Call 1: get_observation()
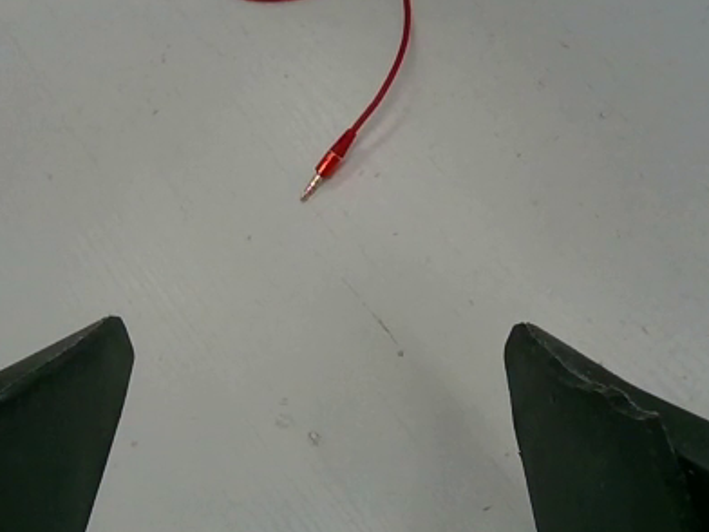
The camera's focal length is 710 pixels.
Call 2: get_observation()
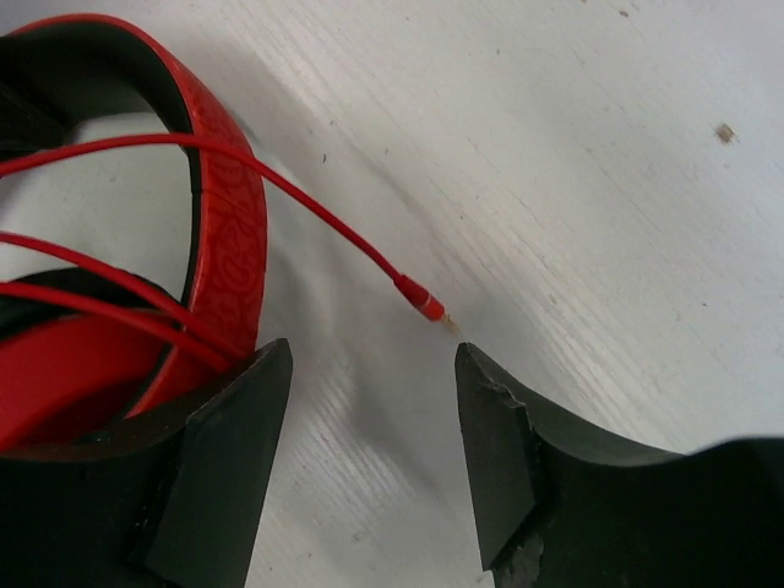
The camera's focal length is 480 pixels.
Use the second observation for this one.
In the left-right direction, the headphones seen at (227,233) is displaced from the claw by 0.04 metres to the left.
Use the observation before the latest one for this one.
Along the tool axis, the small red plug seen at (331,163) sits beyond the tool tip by 0.16 metres.
